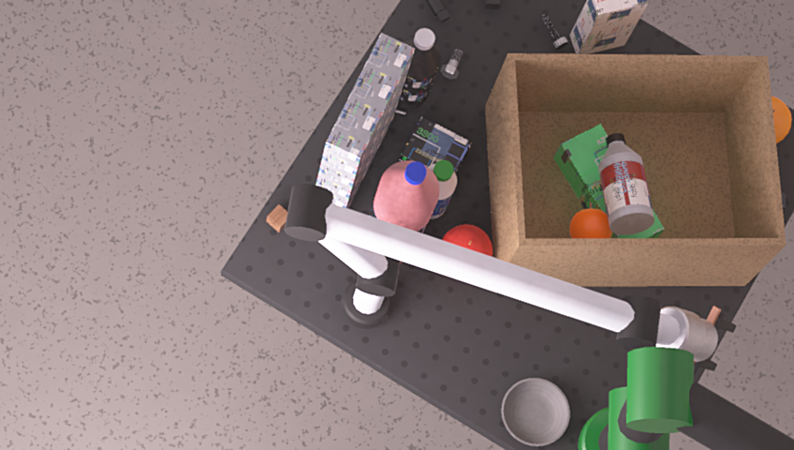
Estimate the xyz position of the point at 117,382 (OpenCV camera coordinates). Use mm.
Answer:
(-519, 293, 3776)

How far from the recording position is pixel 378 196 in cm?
295.7

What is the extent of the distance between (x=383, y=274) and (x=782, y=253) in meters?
1.338

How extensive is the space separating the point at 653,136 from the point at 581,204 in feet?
0.559

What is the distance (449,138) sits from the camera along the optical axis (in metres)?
3.200

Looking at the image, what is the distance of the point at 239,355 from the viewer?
150.33 inches

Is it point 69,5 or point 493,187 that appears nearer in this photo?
point 493,187

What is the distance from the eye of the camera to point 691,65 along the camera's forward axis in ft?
10.137

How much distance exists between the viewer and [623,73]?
3.113m

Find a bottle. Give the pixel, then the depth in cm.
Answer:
(406, 196), 290.7 cm

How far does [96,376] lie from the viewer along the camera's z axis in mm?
3776

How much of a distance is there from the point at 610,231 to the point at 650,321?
304 millimetres

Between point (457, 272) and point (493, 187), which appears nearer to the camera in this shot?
point (457, 272)

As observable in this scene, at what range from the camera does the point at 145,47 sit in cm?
398.4

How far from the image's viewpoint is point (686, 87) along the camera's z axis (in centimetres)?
318.0

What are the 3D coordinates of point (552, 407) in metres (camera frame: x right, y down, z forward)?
(0.238, 0.278, 3.110)

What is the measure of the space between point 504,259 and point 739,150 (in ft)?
1.419

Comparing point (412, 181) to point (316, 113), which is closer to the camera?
point (412, 181)
